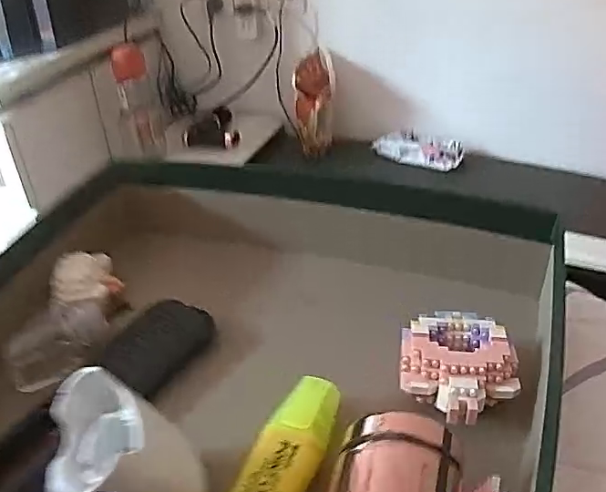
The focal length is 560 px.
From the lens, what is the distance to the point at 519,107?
115.1cm

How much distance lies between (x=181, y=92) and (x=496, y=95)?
75.3 centimetres

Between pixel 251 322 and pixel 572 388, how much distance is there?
0.167 meters

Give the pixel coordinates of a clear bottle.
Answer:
(49,340)

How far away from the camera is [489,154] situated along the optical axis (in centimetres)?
123.0

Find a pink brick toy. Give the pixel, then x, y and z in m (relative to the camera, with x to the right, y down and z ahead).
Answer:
(459, 358), at (0.066, 0.046, 0.227)

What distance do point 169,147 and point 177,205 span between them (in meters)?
0.924

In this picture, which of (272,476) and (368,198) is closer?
(272,476)

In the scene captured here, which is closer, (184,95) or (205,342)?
(205,342)

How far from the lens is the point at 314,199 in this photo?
12.73 inches

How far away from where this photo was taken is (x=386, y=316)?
0.292m

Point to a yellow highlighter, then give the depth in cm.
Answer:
(268, 490), 19.3 cm

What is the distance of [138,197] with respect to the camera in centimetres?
36.7

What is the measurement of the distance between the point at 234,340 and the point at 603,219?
3.084 ft

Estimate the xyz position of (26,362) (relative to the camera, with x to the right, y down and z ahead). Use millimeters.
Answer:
(-145, 55, 264)

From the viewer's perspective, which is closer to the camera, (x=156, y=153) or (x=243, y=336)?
(x=243, y=336)

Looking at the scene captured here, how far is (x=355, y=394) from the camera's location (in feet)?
0.813

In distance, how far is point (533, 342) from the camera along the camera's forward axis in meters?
0.268

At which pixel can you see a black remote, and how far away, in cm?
[159, 340], 27.1 cm

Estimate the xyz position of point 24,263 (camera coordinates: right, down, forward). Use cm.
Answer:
(-16.0, 0.5, 29.6)

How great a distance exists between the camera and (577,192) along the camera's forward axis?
107.4 cm
